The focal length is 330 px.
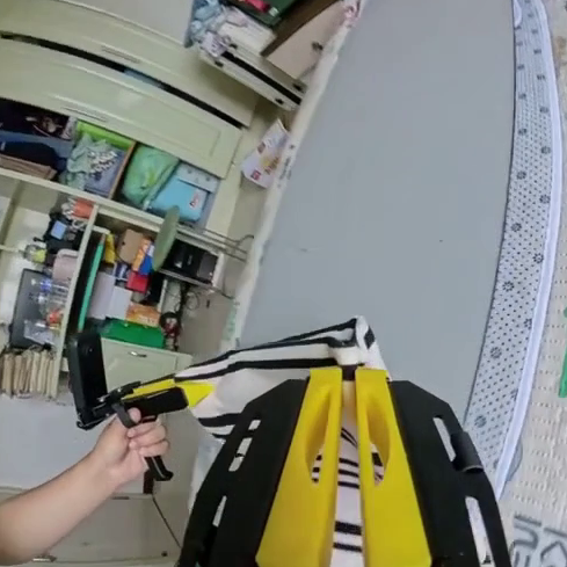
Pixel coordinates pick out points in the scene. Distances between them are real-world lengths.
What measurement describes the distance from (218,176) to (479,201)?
2102mm

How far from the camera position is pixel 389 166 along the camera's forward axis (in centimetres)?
40.7

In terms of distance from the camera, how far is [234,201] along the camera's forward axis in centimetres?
222.7

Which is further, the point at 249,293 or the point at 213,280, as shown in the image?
the point at 213,280

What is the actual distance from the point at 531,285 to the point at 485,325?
0.167 ft

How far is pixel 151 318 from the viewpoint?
7.213 ft

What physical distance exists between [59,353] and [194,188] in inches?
50.29

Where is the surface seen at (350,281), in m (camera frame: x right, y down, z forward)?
(0.078, -0.004, 0.387)

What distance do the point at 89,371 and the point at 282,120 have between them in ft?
5.365

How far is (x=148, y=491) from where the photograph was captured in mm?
2319

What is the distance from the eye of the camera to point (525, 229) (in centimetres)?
23.4

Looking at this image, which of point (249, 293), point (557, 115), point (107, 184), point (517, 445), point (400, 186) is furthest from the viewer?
point (107, 184)

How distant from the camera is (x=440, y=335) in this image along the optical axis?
0.871ft

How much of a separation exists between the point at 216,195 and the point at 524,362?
217.1cm

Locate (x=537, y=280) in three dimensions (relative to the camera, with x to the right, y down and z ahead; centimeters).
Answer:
(19.7, -1.5, 21.1)

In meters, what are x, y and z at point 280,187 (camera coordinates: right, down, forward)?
(-0.012, -0.205, 0.708)

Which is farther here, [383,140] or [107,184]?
[107,184]

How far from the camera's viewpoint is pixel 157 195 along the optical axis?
2.028m

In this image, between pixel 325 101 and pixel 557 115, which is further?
pixel 325 101

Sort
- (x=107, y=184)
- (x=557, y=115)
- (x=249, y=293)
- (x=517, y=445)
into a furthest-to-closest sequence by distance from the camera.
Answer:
(x=107, y=184) → (x=249, y=293) → (x=557, y=115) → (x=517, y=445)

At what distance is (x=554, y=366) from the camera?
0.181 meters

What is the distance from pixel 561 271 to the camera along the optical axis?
0.202m

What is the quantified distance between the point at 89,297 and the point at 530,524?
84.75 inches
